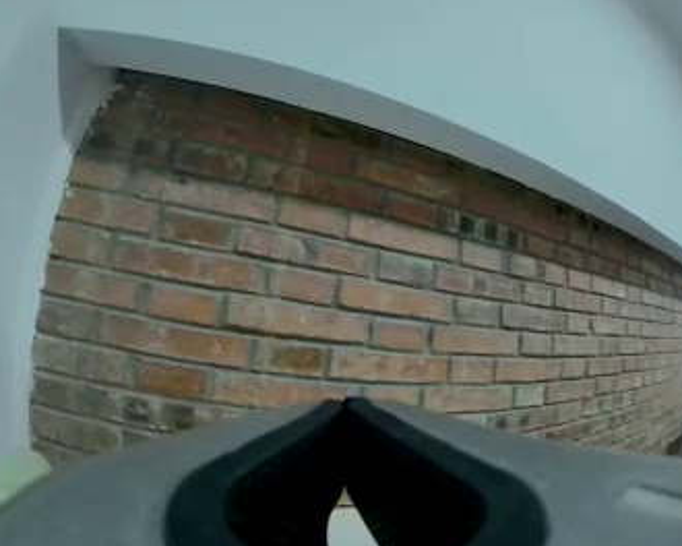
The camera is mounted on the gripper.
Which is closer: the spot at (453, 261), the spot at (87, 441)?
the spot at (87, 441)

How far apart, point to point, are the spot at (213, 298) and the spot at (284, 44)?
38.5 centimeters

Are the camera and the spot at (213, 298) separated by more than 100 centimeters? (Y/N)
N

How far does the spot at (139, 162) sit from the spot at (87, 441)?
45.0 centimeters

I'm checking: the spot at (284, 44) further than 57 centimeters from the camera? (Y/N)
N

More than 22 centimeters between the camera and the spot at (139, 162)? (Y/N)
Y

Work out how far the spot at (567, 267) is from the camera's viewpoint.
71.0 centimeters

